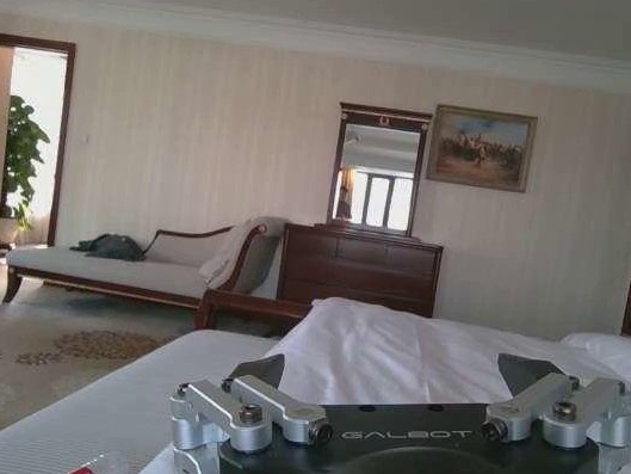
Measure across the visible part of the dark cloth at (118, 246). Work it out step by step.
True span ≈ 46.5 cm
Edges: (79, 243), (141, 249)
Span in pixels = sqrt((141 - 79)^2 + (249 - 243)^2) = 62 px
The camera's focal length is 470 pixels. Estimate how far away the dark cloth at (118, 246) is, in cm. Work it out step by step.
Depth = focal length * true span / span in pixels = 470 * 46.5 / 62 = 352.5 cm
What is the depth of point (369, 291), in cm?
334.3
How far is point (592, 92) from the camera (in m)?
3.62
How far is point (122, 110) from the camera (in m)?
3.81
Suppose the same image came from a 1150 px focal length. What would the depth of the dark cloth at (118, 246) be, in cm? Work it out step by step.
Depth = focal length * true span / span in pixels = 1150 * 46.5 / 62 = 862.5 cm
